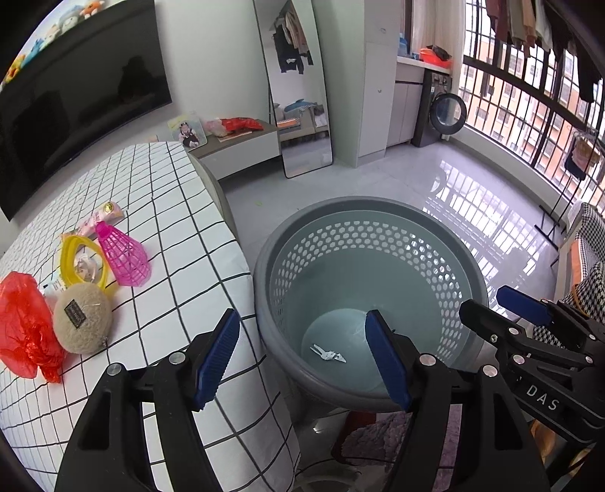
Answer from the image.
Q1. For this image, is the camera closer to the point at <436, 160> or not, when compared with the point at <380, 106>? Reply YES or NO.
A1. NO

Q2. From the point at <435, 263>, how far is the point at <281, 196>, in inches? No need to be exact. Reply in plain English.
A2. They're about 49 inches apart.

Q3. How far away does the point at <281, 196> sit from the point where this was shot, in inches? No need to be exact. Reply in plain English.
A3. It's 57 inches away.

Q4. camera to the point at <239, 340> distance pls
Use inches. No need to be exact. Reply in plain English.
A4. The camera is 6 inches from the point at <239, 340>.

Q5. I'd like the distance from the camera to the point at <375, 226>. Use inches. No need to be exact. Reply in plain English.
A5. 13 inches from the camera.

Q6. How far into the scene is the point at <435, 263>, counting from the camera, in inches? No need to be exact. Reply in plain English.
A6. Roughly 11 inches from the viewpoint.

